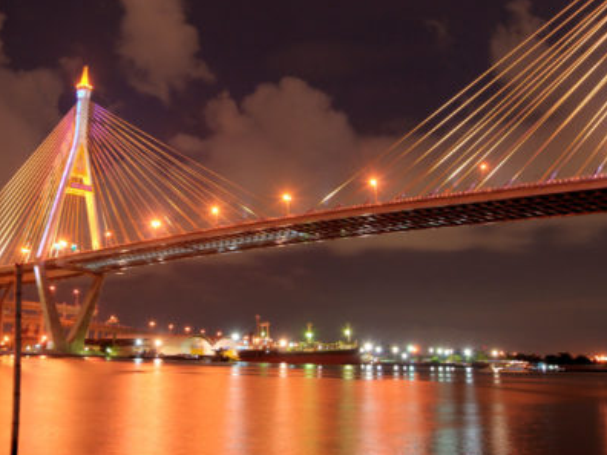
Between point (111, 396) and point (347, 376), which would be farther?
point (347, 376)

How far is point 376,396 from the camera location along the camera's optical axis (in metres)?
38.9

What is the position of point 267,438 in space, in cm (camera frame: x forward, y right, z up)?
(1695, -88, -484)

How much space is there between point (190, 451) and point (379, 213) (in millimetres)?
35488

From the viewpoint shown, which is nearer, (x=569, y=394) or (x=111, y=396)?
(x=111, y=396)

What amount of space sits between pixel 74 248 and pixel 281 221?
84.2 ft

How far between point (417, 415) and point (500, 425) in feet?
10.6

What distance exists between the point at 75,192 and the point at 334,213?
27919mm

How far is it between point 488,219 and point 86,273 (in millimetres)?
39117

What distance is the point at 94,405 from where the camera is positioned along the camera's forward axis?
2459 cm

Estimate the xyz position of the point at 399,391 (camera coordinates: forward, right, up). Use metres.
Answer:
(46.13, 5.61, -10.00)

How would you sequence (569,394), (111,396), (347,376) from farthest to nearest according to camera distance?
(347,376), (569,394), (111,396)

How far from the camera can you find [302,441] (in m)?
16.7

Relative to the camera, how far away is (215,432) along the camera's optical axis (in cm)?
1766

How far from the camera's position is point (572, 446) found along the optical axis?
61.1 feet

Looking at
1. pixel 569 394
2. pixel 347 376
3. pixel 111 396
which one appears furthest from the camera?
pixel 347 376

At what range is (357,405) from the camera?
3075 centimetres

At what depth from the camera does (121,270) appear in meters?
69.9

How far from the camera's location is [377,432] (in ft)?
64.7

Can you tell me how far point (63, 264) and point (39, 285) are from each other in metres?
3.20

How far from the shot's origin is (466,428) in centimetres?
2252

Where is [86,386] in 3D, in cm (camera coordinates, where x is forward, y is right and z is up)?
(3515, -1060, -776)
